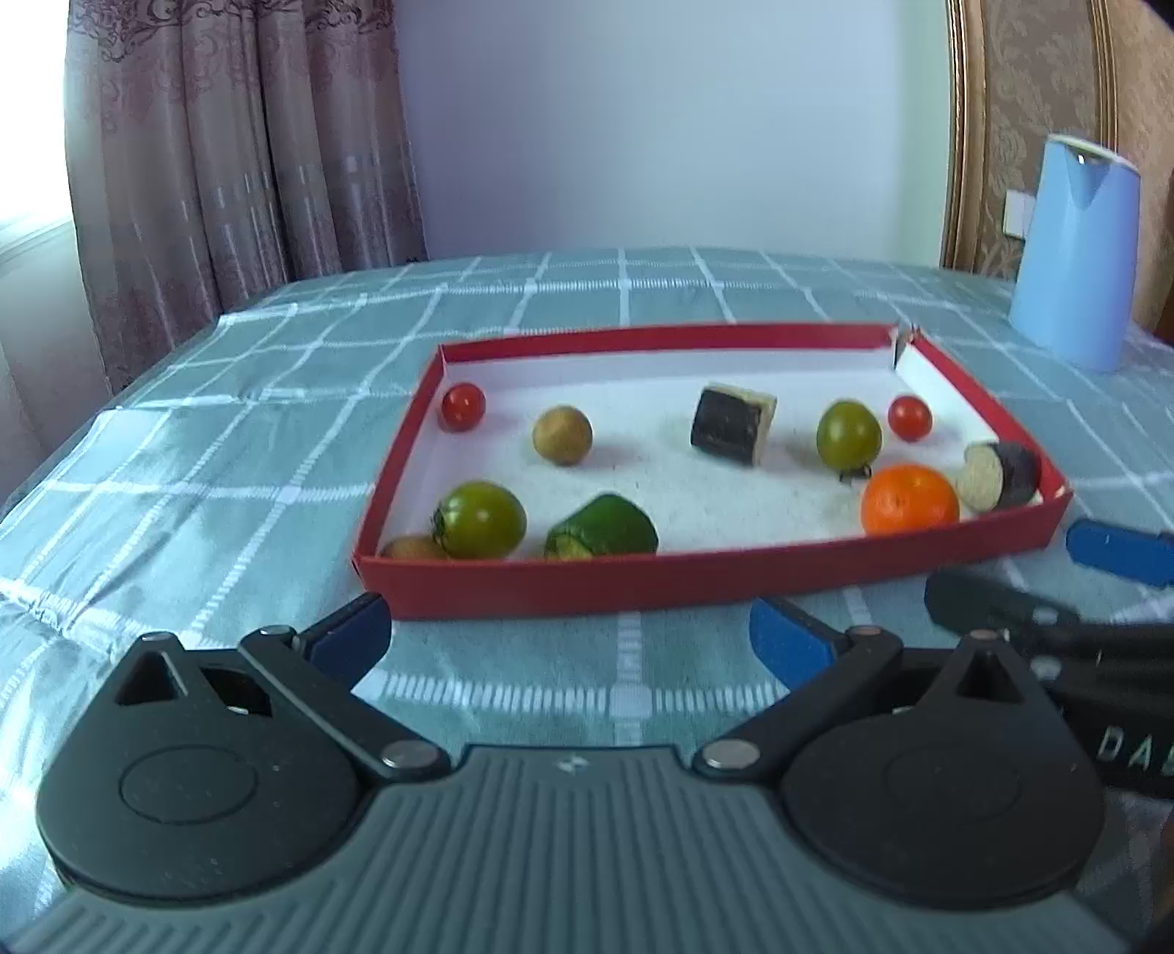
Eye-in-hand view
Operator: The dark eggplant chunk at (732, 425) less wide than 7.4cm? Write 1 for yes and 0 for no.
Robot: 1
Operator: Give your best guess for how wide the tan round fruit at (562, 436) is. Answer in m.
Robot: 0.030
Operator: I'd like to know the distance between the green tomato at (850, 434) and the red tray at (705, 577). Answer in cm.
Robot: 12.4
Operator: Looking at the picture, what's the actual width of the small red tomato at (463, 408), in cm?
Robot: 2.6
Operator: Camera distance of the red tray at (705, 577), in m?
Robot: 0.184
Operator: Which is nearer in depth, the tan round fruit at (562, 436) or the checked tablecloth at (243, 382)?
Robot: tan round fruit
